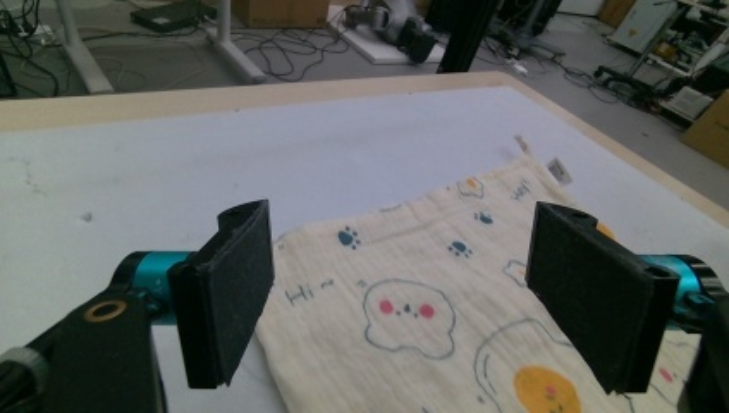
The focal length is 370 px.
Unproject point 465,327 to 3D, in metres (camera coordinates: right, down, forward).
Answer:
(0.058, 0.070, 0.215)

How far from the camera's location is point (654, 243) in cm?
32.7

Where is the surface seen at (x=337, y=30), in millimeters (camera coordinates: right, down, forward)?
(-171, -1117, 2357)

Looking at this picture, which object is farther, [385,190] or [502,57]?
[502,57]

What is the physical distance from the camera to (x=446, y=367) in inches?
7.62

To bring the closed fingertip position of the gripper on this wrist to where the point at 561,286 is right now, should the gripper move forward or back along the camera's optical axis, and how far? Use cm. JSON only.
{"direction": "back", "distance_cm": 2.5}

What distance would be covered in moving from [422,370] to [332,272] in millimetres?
73

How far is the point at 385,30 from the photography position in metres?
2.296

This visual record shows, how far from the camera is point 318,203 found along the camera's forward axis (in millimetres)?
260

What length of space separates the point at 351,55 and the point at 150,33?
103.3 centimetres

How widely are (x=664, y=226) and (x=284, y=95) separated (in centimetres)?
38.9

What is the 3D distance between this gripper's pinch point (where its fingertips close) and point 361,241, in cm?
13.2

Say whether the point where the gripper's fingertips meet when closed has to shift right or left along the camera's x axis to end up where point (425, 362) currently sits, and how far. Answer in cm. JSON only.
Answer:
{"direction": "right", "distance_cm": 2.2}

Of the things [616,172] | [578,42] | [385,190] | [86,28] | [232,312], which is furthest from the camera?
[578,42]

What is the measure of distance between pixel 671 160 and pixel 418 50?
1.644 meters

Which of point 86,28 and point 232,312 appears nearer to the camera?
point 232,312

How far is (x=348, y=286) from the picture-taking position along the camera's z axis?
216 mm

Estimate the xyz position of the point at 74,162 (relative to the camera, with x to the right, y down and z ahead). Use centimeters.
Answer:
(-18.3, -2.8, 23.3)

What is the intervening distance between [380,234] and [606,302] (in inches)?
7.22

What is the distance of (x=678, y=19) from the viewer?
3252 millimetres

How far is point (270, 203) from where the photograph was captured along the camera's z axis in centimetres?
24.9

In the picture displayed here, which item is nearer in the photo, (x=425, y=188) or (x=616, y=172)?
(x=425, y=188)

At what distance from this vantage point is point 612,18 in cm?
443.5

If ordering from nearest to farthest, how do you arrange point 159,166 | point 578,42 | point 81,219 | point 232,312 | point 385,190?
1. point 232,312
2. point 81,219
3. point 159,166
4. point 385,190
5. point 578,42

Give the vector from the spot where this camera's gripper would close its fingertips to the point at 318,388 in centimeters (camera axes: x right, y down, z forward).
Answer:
(-3.1, 7.6, 5.7)

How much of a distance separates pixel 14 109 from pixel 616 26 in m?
5.698

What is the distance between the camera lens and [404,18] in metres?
2.287
